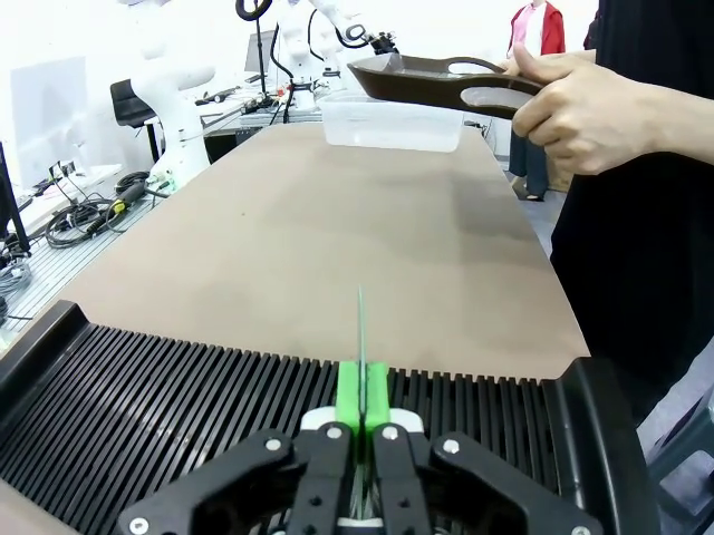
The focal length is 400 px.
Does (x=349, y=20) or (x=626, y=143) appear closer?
(x=626, y=143)

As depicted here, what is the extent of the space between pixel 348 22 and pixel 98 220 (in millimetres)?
1607

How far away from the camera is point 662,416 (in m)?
1.121

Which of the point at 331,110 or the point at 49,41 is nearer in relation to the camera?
the point at 331,110

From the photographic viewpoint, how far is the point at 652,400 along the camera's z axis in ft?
1.465

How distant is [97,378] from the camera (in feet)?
0.886

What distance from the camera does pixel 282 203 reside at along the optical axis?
1.946ft

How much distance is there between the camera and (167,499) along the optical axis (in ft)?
0.248

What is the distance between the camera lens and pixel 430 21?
110.30 inches

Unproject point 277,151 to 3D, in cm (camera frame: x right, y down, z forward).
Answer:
(-17.8, -28.7, 84.4)

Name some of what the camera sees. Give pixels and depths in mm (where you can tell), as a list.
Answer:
- green PCB (359,323)
- black slotted rack (169,390): 265 mm

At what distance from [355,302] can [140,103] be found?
3.125m

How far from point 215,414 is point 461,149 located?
2.457 ft

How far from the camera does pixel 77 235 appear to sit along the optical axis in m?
0.867

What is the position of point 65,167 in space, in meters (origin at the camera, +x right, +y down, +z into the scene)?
(-0.991, -0.382, 1.061)

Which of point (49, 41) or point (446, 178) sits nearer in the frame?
point (446, 178)

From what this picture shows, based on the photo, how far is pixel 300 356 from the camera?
1.058 ft

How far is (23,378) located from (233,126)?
2049 millimetres
